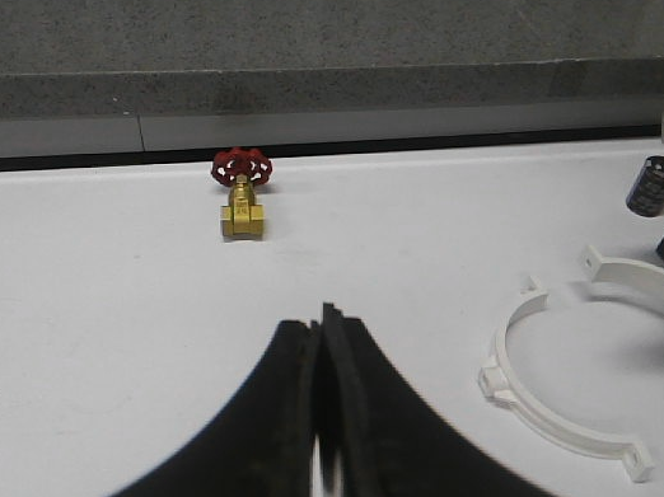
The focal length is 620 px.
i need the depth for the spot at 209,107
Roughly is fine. 53cm
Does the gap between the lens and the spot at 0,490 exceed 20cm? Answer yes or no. Yes
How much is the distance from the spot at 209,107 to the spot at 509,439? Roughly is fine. 35cm
